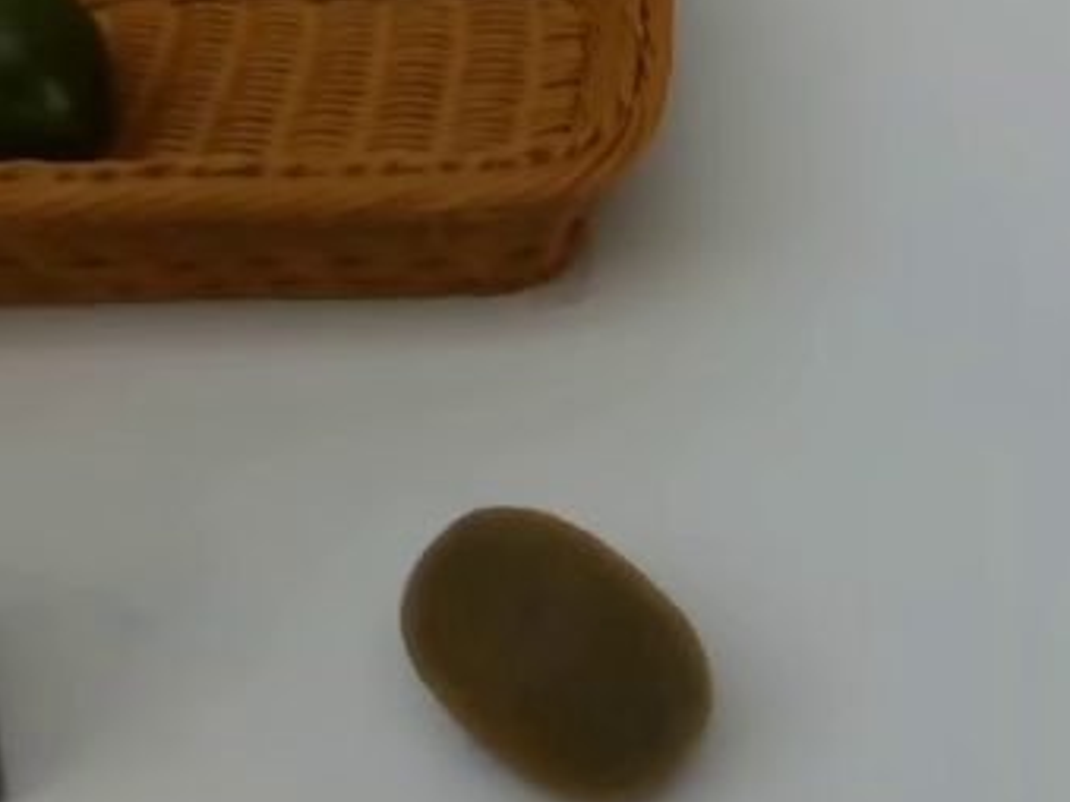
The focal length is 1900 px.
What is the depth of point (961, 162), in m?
0.60
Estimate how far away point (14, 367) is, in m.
0.56
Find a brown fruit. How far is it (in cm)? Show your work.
Pixel: (553, 652)
Endpoints: (434, 544), (682, 768)
Size in the image = √((682 - 434)² + (768 - 544)²) = 334 px
True size ≈ 8.1 cm
Distance = focal length · true size / size in the image = 1900 · 8.1 / 334 = 46.1 cm
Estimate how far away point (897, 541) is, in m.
0.49
